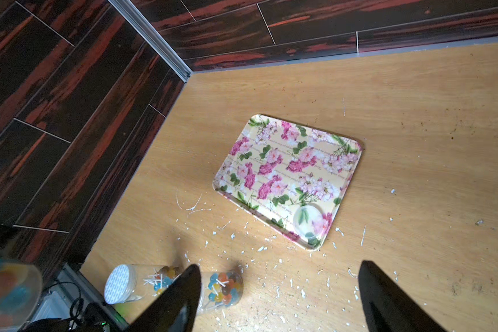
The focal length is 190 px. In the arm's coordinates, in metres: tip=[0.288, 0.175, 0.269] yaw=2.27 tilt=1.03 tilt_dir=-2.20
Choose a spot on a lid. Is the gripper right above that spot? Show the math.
Lid: at (121, 281)
Going straight down, the gripper lands at: (339, 279)
Gap right in the picture: about -0.337 m
Gap up in the picture: about -0.005 m
Picture right, in the arm's axes = (cos(yaw), sin(yaw)) = (cos(2.27), sin(2.27)) = (-0.644, 0.765)
Picture up, in the arm's axes = (-sin(yaw), cos(yaw)) = (-0.765, -0.644)
Move = gap right * picture right + gap up * picture up = -0.337 * (-0.644, 0.765) + (-0.005) * (-0.765, -0.644) = (0.221, -0.255) m
Target = tip + move = (0.288, 0.175) + (0.221, -0.255) = (0.509, -0.080) m
Length of the move = sqrt(0.221^2 + (-0.255)^2) = 0.337 m
Lined up (within 0.02 m)? 0.337 >= 0.02, so no
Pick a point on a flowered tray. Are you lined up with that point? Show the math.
Flowered tray: at (289, 166)
Going straight down, the gripper lands at: (339, 279)
Gap right in the picture: about -0.074 m
Gap up in the picture: about 0.201 m
Picture right, in the arm's axes = (cos(yaw), sin(yaw)) = (cos(2.27), sin(2.27)) = (-0.644, 0.765)
Picture up, in the arm's axes = (-sin(yaw), cos(yaw)) = (-0.765, -0.644)
Move = gap right * picture right + gap up * picture up = -0.074 * (-0.644, 0.765) + 0.201 * (-0.765, -0.644) = (-0.106, -0.186) m
Target = tip + move = (0.288, 0.175) + (-0.106, -0.186) = (0.182, -0.011) m
Length of the move = sqrt((-0.106)^2 + (-0.186)^2) = 0.214 m
Lined up (within 0.02 m)? 0.214 >= 0.02, so no
